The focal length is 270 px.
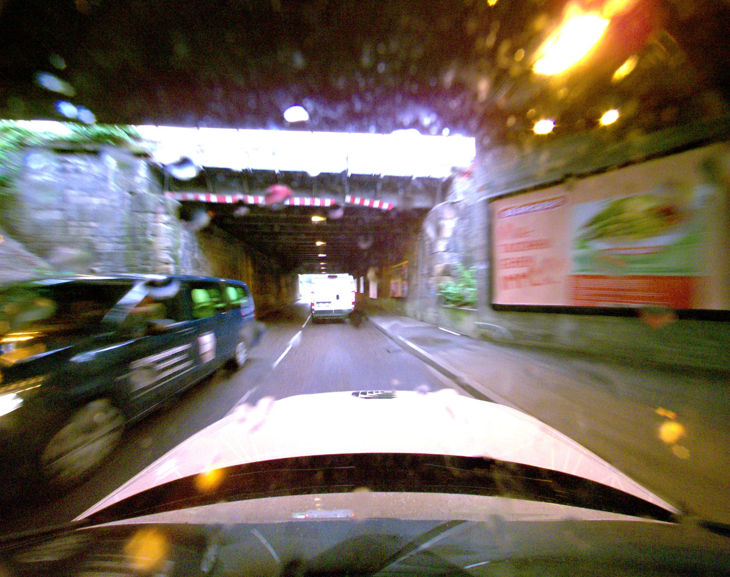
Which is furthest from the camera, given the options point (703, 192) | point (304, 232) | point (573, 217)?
point (304, 232)

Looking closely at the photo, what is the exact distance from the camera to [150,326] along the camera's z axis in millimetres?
3070

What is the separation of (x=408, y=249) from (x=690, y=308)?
9.77 metres

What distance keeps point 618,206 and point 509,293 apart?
8.34 feet

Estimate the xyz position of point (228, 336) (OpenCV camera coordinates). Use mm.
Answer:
(-2486, 865, 4798)

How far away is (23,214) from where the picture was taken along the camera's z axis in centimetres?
789

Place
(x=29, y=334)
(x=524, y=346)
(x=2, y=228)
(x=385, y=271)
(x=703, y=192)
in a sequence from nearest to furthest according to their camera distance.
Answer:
(x=29, y=334), (x=703, y=192), (x=524, y=346), (x=2, y=228), (x=385, y=271)

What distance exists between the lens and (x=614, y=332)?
17.1 ft

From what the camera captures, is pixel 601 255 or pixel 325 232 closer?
pixel 601 255

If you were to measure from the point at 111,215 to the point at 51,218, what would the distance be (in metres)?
1.52

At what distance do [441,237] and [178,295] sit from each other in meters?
8.27

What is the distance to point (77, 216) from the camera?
8.10 m

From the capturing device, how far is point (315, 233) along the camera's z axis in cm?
1473

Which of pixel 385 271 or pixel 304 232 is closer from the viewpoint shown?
pixel 304 232

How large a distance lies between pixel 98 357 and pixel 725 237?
26.8 ft

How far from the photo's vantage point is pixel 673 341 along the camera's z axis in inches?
183

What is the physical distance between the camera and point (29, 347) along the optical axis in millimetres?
2196

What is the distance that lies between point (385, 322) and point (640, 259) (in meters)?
8.23

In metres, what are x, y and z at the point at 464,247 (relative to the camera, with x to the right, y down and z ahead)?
(3.49, -1.43, 10.07)

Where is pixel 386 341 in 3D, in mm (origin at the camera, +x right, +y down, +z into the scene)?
(498, 1623, 8270)

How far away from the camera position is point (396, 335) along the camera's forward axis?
8228mm

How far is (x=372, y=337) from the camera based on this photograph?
8933mm

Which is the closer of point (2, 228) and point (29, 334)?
point (29, 334)
